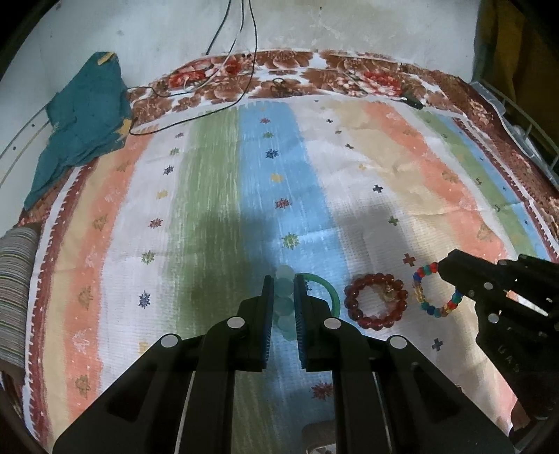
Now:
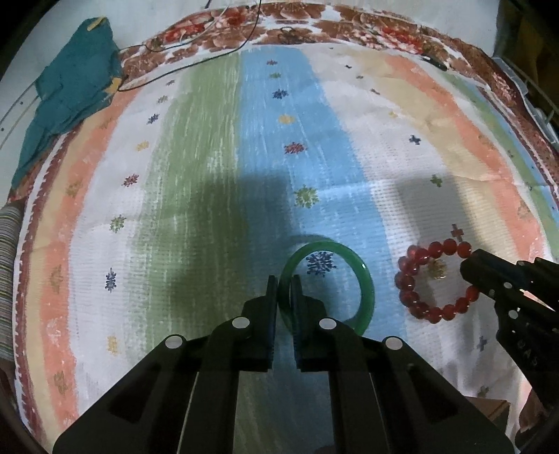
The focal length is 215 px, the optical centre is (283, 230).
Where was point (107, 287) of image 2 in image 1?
[141, 305]
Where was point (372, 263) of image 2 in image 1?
[336, 286]
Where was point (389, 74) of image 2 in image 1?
[364, 124]
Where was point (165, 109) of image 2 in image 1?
[178, 162]
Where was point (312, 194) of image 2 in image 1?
[295, 239]
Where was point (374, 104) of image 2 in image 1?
[347, 159]
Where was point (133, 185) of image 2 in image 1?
[158, 227]
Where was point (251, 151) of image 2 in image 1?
[250, 206]
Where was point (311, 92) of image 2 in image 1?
[296, 151]
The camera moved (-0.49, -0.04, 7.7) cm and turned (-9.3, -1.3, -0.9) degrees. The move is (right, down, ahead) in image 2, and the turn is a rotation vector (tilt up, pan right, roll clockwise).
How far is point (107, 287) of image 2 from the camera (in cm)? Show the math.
Match in image 1: (141, 305)
Lens distortion: too large to triangulate
Estimated depth: about 14.4 cm
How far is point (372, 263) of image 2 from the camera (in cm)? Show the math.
Match in image 1: (336, 286)
Lens distortion: too large to triangulate
Estimated depth: about 15.5 cm
